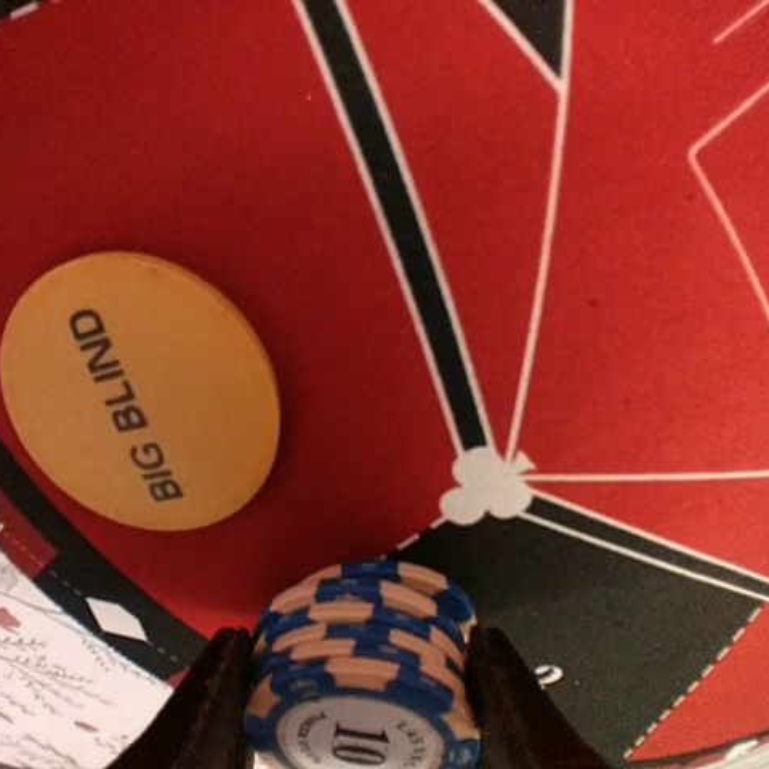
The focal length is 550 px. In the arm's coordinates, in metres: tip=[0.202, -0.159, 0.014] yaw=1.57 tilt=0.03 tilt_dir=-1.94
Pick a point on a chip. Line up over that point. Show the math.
Chip: pixel (338, 712)
Going straight down, the gripper lands at: (359, 654)
Gap right in the image: about -0.003 m
Gap up in the image: about 0.012 m (measured parallel to the ground, though from here the point appears below the landing spot)
Image right, in the arm's axes = (cos(yaw), sin(yaw)) = (cos(1.57), sin(1.57)) = (0.001, 1.000)
Image up, in the arm's axes = (-sin(yaw), cos(yaw)) = (-1.000, 0.001)
Move = gap right * image right + gap up * image up = -0.003 * (0.001, 1.000) + 0.012 * (-1.000, 0.001) = (-0.012, -0.003) m
Goal = tip + move = (0.202, -0.159) + (-0.012, -0.003) = (0.190, -0.162) m
Distance to move = sqrt((-0.012)^2 + (-0.003)^2) = 0.012 m
Lined up before the move (within 0.02 m)? 0.012 < 0.02, so yes
